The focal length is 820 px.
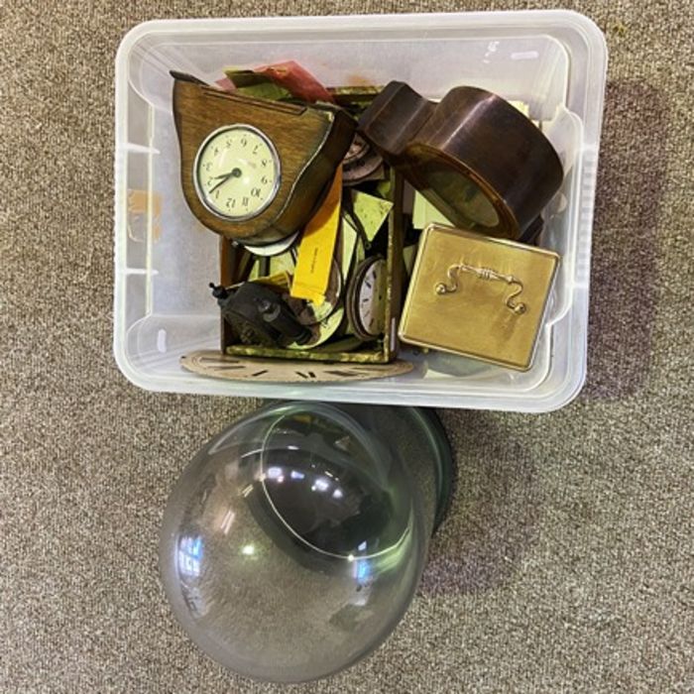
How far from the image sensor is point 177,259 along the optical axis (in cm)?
89

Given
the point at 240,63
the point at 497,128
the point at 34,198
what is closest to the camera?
the point at 497,128

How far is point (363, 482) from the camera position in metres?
0.77

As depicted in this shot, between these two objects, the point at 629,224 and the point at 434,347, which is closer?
the point at 434,347

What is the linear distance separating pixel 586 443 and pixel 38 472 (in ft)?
2.22

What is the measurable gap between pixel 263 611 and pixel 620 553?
0.43 m

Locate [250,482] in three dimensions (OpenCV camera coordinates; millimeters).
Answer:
(-88, 123, 743)

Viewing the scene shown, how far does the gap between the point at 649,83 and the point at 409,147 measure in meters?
0.34

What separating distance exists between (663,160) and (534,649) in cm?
57

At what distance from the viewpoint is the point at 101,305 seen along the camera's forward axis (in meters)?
1.02

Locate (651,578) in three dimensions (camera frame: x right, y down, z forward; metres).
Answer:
(0.34, 0.26, 0.90)

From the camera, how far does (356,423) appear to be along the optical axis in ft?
2.78

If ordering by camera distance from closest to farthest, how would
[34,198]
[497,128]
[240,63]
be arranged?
[497,128] → [240,63] → [34,198]

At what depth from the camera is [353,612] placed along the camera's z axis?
2.38ft

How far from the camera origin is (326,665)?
0.75 m

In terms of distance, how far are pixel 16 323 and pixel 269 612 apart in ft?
1.80

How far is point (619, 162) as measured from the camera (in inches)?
35.2

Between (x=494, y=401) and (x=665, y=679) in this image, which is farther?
(x=665, y=679)

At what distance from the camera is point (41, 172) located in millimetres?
1026

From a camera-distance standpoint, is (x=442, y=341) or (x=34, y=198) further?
(x=34, y=198)

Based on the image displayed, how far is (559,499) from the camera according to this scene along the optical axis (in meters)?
0.92

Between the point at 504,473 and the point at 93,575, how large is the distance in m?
0.53

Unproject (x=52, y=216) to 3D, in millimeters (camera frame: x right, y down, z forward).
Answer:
(-370, -164, 1025)
